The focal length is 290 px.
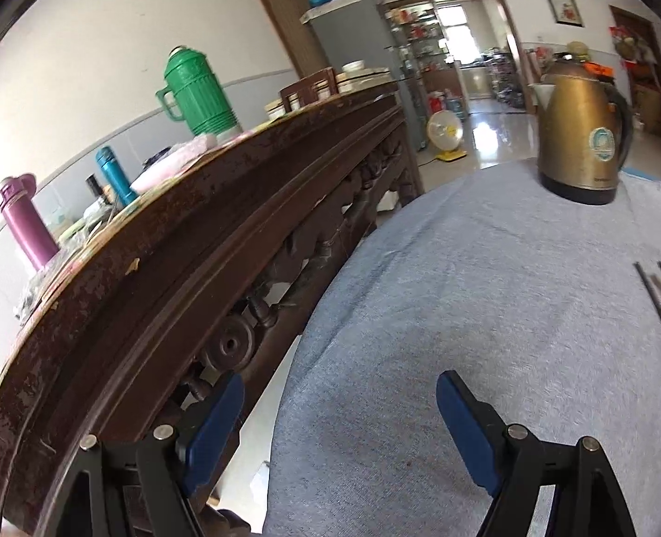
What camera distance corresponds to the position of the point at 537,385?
17.3 centimetres

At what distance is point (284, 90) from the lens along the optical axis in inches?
47.59

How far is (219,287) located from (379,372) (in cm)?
16.4

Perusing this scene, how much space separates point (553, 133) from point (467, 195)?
0.637ft

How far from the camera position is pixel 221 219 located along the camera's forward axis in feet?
0.770

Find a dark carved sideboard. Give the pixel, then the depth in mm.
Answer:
(176, 267), 199 mm

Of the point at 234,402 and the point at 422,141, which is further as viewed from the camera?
the point at 422,141

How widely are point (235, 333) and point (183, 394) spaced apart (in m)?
0.078

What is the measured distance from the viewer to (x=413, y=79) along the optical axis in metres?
2.520

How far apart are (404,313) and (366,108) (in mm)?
397

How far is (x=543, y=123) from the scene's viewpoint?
0.314m

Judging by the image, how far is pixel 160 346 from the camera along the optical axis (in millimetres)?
183

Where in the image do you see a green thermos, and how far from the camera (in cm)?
[197,91], 57.9 cm

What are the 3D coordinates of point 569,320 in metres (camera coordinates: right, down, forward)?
(0.231, 0.043, 0.201)

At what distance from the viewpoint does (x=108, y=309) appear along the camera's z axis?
0.148m

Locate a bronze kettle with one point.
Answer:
(579,136)

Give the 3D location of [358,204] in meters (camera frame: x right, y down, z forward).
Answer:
(0.048, -0.109, 0.478)

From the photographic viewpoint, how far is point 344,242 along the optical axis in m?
0.421

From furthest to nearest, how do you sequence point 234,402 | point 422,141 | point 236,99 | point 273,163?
point 422,141, point 236,99, point 273,163, point 234,402

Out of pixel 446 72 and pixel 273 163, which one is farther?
pixel 446 72
